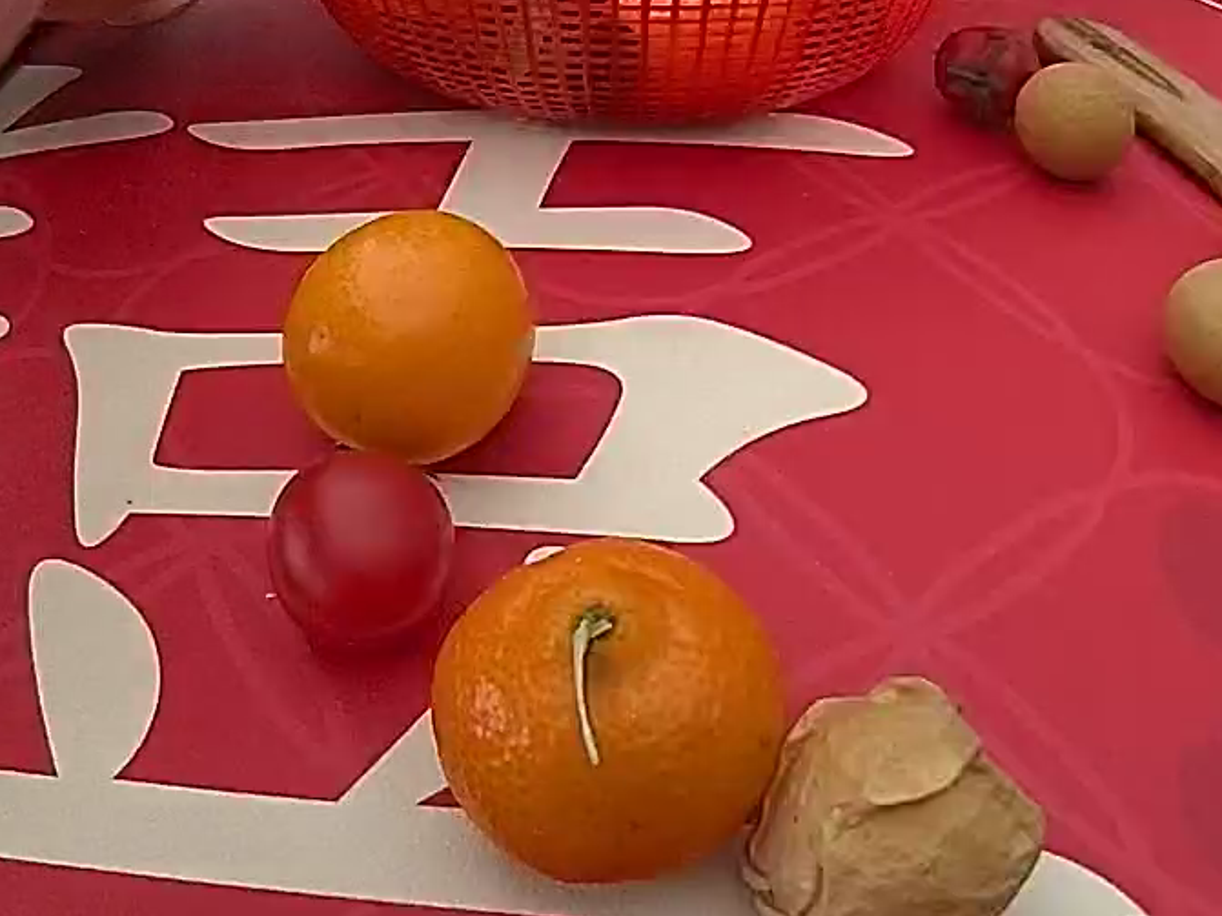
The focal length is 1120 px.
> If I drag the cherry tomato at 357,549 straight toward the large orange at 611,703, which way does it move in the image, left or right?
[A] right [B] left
[A]
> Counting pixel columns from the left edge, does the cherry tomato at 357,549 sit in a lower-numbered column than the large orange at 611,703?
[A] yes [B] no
[A]
